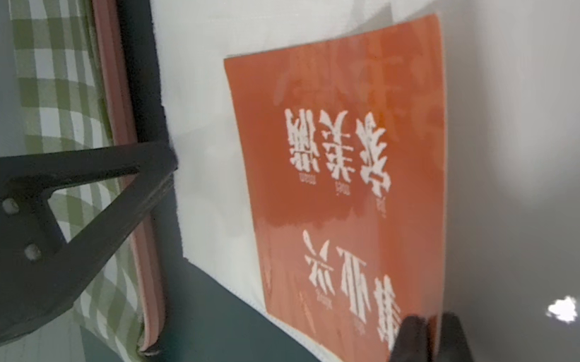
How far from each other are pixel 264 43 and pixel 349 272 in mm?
77

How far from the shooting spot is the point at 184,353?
0.353 m

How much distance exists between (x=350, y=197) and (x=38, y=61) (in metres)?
0.393

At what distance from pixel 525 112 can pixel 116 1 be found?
0.299 metres

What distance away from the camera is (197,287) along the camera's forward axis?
0.309m

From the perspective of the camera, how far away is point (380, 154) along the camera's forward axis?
12.1 cm

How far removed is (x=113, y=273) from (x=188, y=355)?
116 mm

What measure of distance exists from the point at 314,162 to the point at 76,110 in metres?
0.287

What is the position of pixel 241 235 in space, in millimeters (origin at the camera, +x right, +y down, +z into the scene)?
(-18, 20, 224)

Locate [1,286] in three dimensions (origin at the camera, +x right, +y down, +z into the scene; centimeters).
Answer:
(-9.0, 2.9, 19.5)

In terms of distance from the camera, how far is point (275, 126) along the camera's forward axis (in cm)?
16.8

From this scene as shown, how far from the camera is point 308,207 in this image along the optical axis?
0.530 ft

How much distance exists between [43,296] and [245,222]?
6.8 centimetres

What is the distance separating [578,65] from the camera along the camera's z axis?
74 mm

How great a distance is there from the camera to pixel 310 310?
17.9cm

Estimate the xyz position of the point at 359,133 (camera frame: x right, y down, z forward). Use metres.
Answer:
(0.019, -0.012, 0.126)

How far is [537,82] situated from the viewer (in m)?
0.082

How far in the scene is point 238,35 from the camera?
18.2 cm
